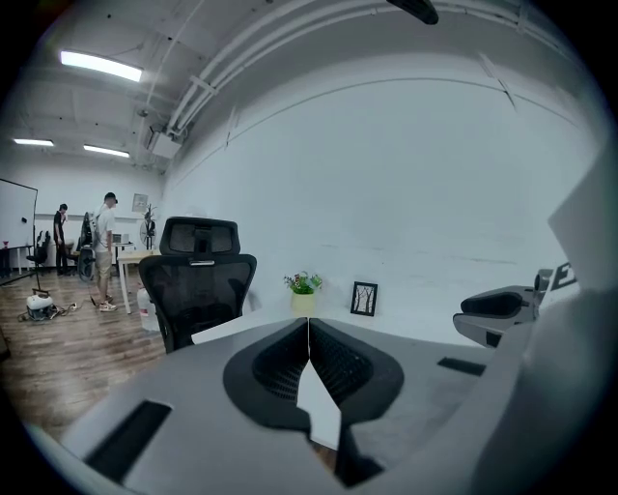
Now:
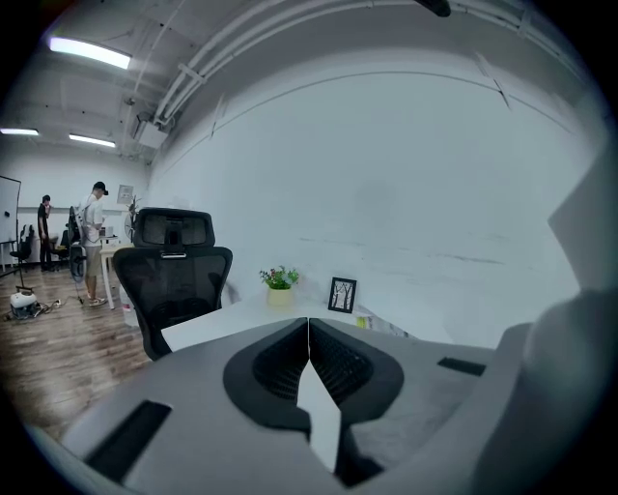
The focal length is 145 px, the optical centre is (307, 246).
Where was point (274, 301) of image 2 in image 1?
[298, 305]
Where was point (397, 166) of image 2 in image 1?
[412, 173]
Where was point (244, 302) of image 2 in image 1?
[265, 307]
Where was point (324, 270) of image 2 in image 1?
[345, 274]
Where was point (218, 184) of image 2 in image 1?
[236, 192]
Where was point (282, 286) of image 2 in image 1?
[306, 291]
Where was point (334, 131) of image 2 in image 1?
[350, 140]
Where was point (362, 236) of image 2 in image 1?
[382, 241]
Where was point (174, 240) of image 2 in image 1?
[203, 248]
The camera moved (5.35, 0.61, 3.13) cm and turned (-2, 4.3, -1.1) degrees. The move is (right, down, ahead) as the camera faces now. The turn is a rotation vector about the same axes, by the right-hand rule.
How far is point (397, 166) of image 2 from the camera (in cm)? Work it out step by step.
Same point in image 1: (412, 173)
Lens distortion: too large to triangulate
Depth ≈ 55.6 cm
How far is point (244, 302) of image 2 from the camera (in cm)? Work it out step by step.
Same point in image 1: (265, 307)
Lens distortion: small
With the camera's turn undone = (265, 307) rotated by (2, -4.3, 1.1) degrees = (252, 302)
Shift in x = 252 − 244 = 8 px, too small to triangulate
Depth ≈ 63.5 cm
